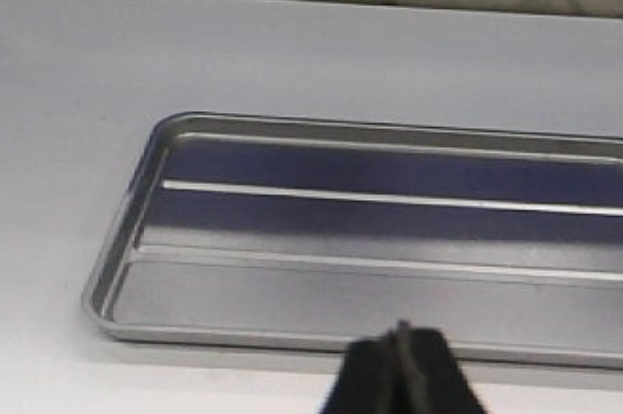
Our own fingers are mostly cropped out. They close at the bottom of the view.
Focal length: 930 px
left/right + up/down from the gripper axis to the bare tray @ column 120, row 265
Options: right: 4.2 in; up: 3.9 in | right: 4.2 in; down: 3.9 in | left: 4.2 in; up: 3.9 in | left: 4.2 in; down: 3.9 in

left: 4.2 in; down: 3.9 in

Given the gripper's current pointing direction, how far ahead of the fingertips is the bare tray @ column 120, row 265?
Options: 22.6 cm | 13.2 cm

22.6 cm

